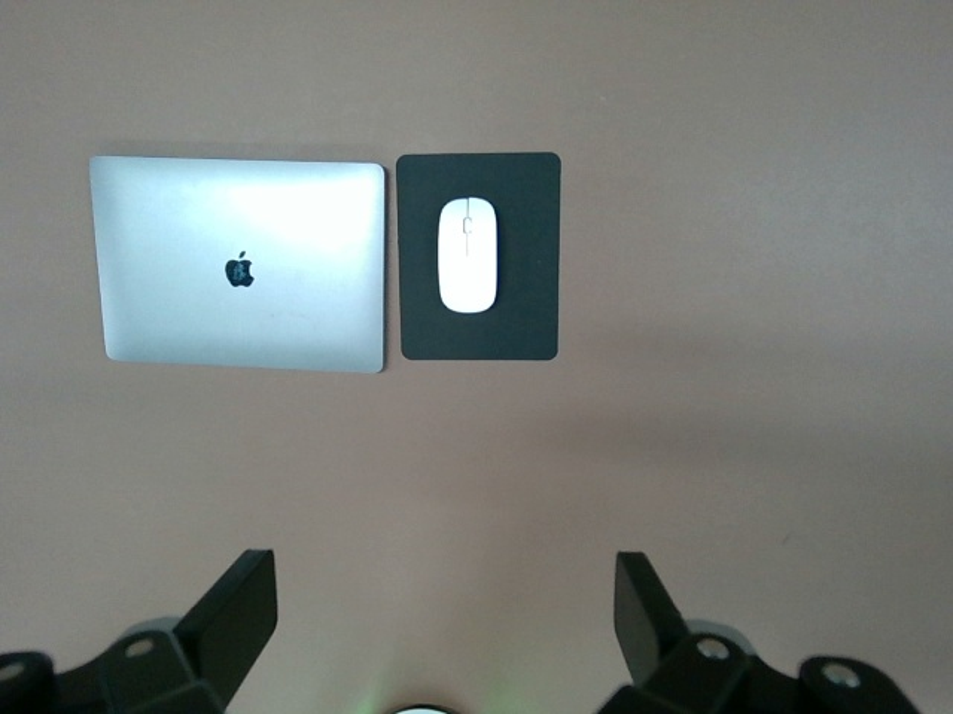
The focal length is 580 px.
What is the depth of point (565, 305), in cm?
59.5
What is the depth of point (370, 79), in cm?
56.0
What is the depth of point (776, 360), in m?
0.597
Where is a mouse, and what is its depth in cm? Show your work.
Position in the image: (468, 268)
Opposite edges: (467, 197), (467, 313)
Size in pixels = 313 - 197 = 116 px
True size ~ 11.5 cm
Depth = focal length * true size / size in pixels = 580 * 11.5 / 116 = 57.5 cm
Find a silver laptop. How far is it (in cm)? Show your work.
Position in the image: (240, 264)
Opposite edges: (97, 260), (383, 268)
Size in pixels = sqrt((383 - 97)**2 + (268 - 260)**2) = 286 px
True size ~ 30.5 cm
Depth = focal length * true size / size in pixels = 580 * 30.5 / 286 = 61.9 cm
